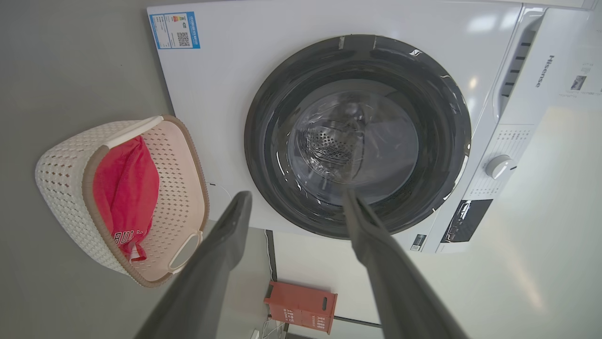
Could you estimate how far the spot at (343,116) is from the camera in centimetres? Reply in plain English. Answer: 55.3 cm.
Measure the straight-line distance from the spot at (172,111) to the spot at (343,116). (Unit: centimetres) Reply in plain English. Answer: Close to 46.3 cm.
Distance from the spot at (379,72) to the spot at (555,208) in centimetres? Reply in plain English. Answer: Around 143.9 cm.
